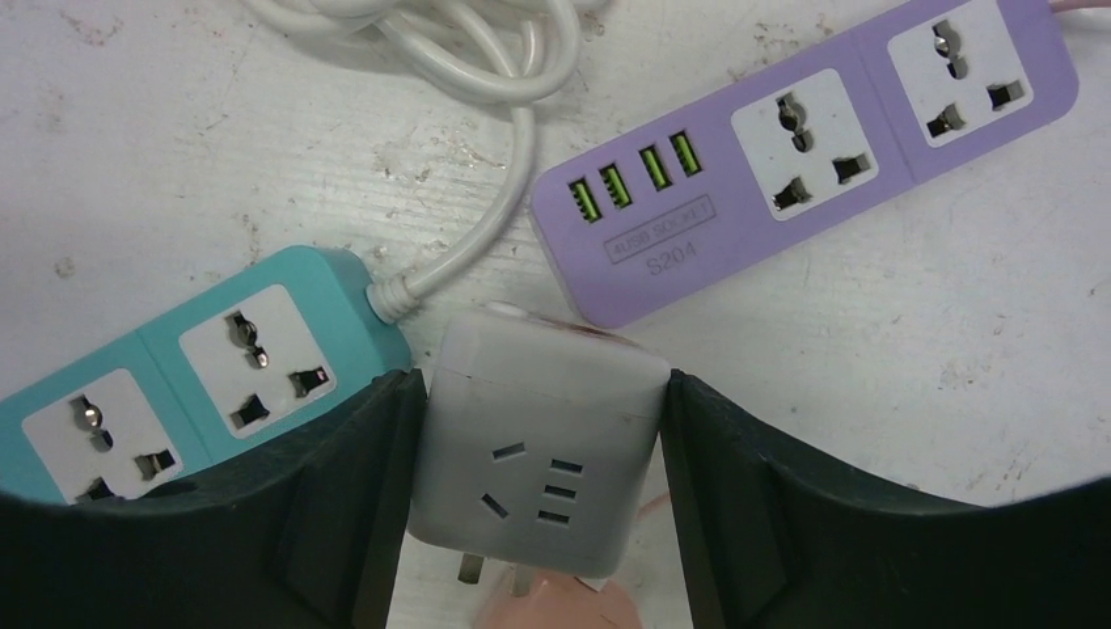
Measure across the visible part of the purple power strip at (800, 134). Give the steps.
True span ≈ 4.8 cm
Opposite edges: (769, 68), (841, 221)
Apparent span = √((841 − 769)² + (221 − 68)²) = 169 px
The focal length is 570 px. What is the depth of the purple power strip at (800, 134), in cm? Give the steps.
Distance = focal length × true span / apparent span = 570 × 4.8 / 169 = 16.2 cm
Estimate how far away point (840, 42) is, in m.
0.159
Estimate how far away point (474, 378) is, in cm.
13.2
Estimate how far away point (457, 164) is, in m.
0.187
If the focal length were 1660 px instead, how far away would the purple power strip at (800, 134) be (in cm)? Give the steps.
Distance = focal length × true span / apparent span = 1660 × 4.8 / 169 = 47.1 cm
